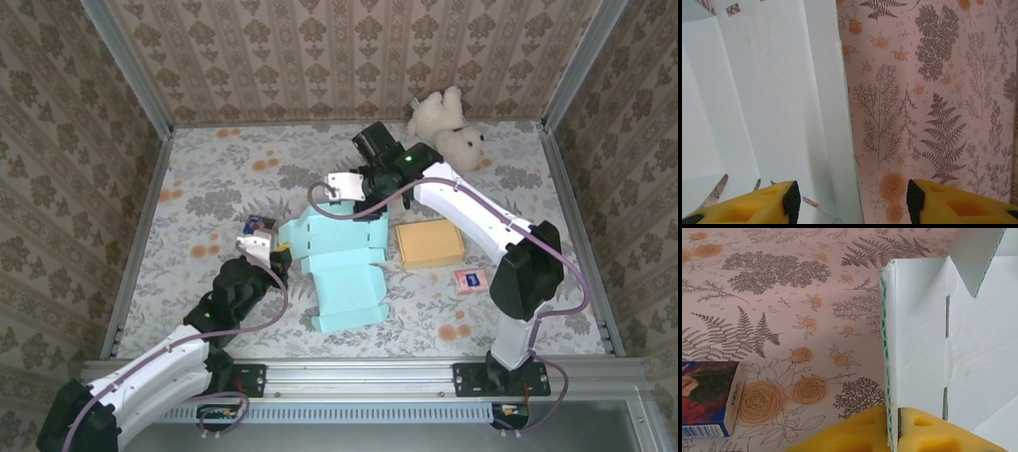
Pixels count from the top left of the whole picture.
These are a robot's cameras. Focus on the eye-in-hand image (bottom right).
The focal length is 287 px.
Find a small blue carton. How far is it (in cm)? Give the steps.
Location: (691, 398)
Endpoints: (696, 362), (696, 437)
Apparent span = 437 - 362 = 75 px
Physical span ≈ 5.5 cm
Distance = focal length × physical span / apparent span = 287 × 5.5 / 75 = 21.0 cm
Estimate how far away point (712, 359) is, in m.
0.25
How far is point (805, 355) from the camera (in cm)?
27.6
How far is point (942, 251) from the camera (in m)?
0.48
